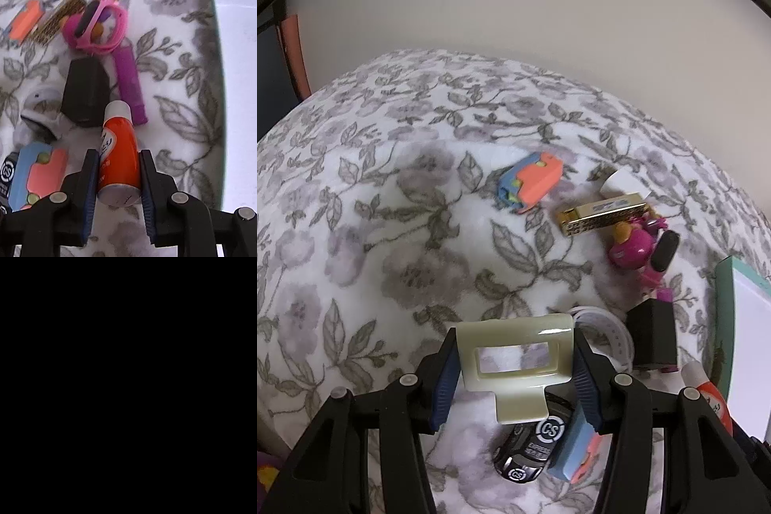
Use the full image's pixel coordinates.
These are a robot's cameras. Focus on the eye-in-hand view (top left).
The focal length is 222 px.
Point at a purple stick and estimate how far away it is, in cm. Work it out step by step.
Location: (130, 81)
Opposite edges: (118, 87), (139, 83)
Apparent span = √((139 - 118)² + (87 - 83)²) = 21 px
Actual span ≈ 2.0 cm
Distance from the camera = focal length · actual span / apparent span = 222 · 2.0 / 21 = 21.1 cm
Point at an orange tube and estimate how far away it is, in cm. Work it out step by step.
Location: (119, 157)
Opposite edges: (100, 153), (138, 155)
Apparent span = √((138 - 100)² + (155 - 153)²) = 38 px
Actual span ≈ 1.9 cm
Distance from the camera = focal length · actual span / apparent span = 222 · 1.9 / 38 = 11.1 cm
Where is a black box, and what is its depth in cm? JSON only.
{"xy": [84, 96], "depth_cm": 16.9}
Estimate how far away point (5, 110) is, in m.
0.24
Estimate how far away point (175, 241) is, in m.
0.06
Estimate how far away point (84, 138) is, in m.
0.20
